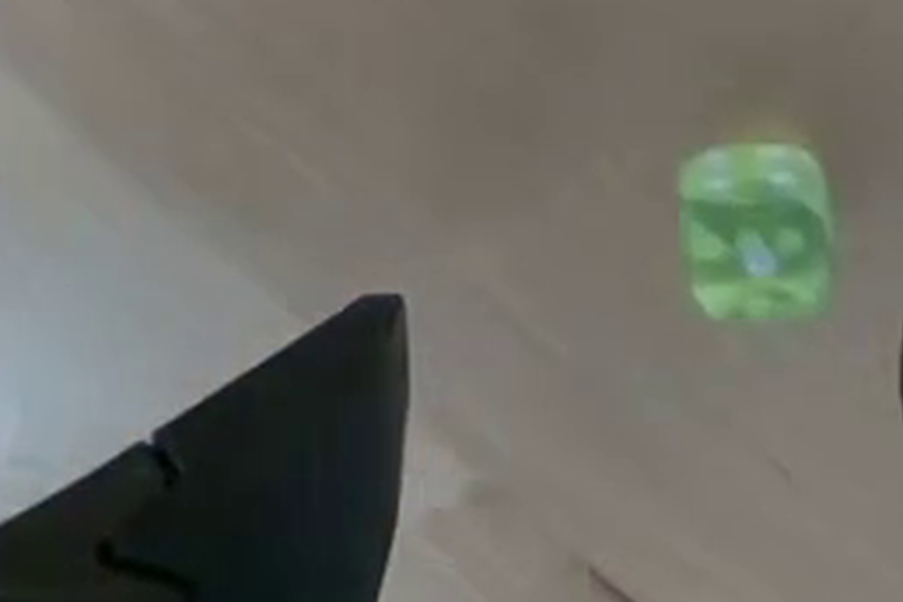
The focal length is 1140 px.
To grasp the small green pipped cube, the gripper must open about 15 mm.
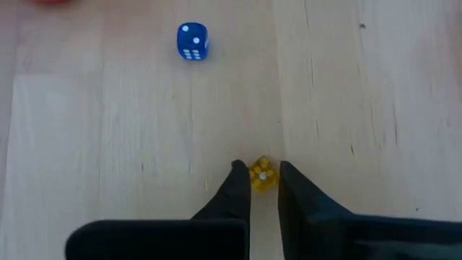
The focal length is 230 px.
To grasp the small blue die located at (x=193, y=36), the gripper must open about 15 mm.
